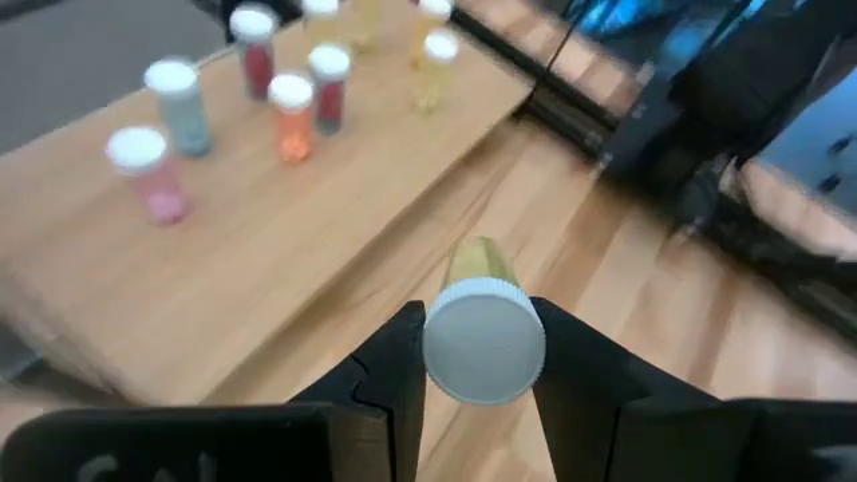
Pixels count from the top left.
<question>The spot occupied by the bottle at (135, 149) is where the white cap at (484, 330) needs to end up; what move in the camera's left/right, up/down and forward/back directions gets it there?</question>
<answer>6.4 in left, 2.6 in up, 5.2 in forward.</answer>
<question>Is the width of the bottle over 2 in? Return a boolean.</question>
<answer>False</answer>
<question>if the fingers only open to 2 in, is the white cap at (484, 330) narrow enough for them? Return a boolean.</question>
<answer>True</answer>
